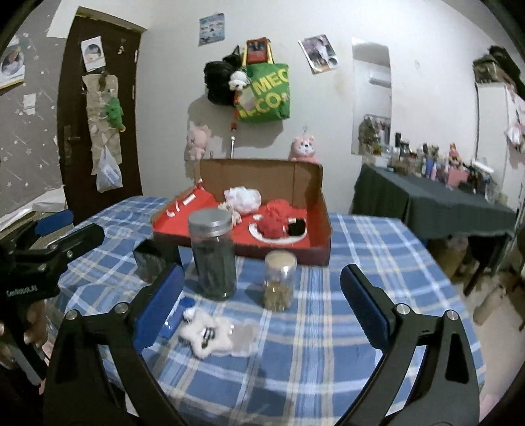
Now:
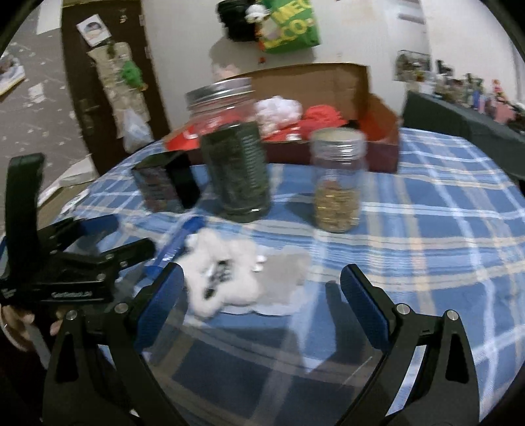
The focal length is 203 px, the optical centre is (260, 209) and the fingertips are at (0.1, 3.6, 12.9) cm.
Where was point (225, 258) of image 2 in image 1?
[212, 326]
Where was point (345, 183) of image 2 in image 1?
[283, 284]
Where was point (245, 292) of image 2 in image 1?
[224, 345]
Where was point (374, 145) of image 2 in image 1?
[310, 251]
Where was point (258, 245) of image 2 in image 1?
[229, 318]
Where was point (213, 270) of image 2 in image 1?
[205, 332]
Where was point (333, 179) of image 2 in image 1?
[277, 280]
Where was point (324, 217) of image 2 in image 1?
[269, 302]
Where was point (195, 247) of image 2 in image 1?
[193, 319]
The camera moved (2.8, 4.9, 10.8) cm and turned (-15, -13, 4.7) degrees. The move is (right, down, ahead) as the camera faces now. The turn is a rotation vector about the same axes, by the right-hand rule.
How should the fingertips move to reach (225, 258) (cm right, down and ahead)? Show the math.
Same point in image 1: (212, 326)
Lens distortion: too large to triangulate
Depth ≈ 13.4 cm
Right of the camera = (x − centre x) × depth ÷ focal length = (225 − 260) × 13.4 ÷ 203 = -2.3 cm
Down from the camera = (y − centre y) × depth ÷ focal length = (258 − 209) × 13.4 ÷ 203 = 3.2 cm
From the fingertips = (right, down, depth) − fingertips = (-2.3, 3.2, 13.4) − (0.1, 3.6, 12.9) = (-2.4, -0.4, 0.5) cm
Between the fingers? maybe
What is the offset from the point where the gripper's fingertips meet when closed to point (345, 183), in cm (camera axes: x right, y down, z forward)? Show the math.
Same point in image 1: (283, 284)
Lens distortion: too large to triangulate
Depth ≈ 13.7 cm
Right of the camera ≈ 6.1 cm
Down from the camera ≈ -1.8 cm
From the fingertips = (right, down, depth) − fingertips = (6.1, -1.8, 13.7) − (0.1, 3.6, 12.9) = (6.0, -5.4, 0.8) cm
Between the fingers? no
